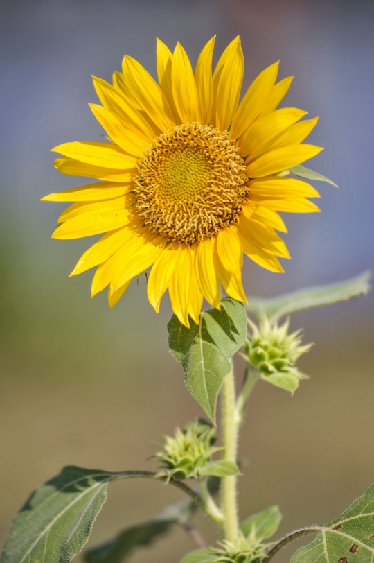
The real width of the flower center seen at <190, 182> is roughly 6.1 centimeters.
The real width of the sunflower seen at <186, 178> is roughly 15.1 centimeters.
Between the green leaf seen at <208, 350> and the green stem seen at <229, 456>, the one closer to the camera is the green leaf.
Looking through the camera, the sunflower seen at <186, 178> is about 43.6 centimeters away.
